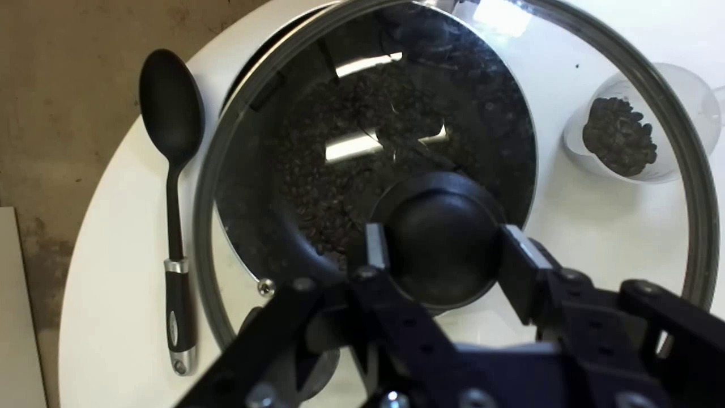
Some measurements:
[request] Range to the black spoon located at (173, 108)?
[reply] 43.2cm.
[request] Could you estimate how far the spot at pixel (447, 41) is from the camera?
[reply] 21.2cm.
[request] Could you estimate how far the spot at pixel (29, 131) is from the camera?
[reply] 141.2cm.
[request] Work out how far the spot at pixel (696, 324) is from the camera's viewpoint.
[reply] 10.3cm.
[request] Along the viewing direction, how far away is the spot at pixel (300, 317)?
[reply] 10.4cm.
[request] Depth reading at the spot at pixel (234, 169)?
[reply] 22.9cm.
